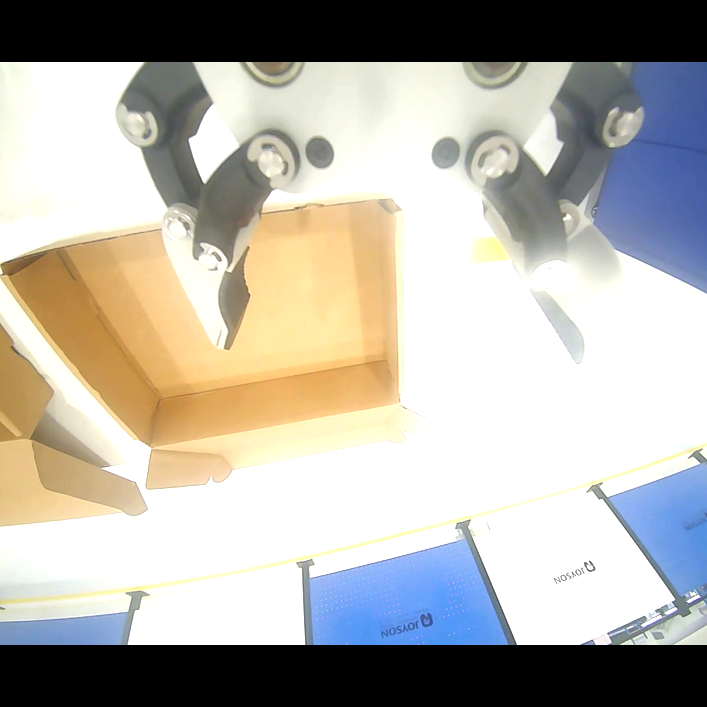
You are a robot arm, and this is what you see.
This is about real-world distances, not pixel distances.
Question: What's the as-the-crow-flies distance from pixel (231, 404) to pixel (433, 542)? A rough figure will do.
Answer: 316 cm

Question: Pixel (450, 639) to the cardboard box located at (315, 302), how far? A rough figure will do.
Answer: 297 cm

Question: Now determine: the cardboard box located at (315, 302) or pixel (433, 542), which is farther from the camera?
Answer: Pixel (433, 542)

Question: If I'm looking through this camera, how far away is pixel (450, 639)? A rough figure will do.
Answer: 208 cm

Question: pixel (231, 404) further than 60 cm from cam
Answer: No

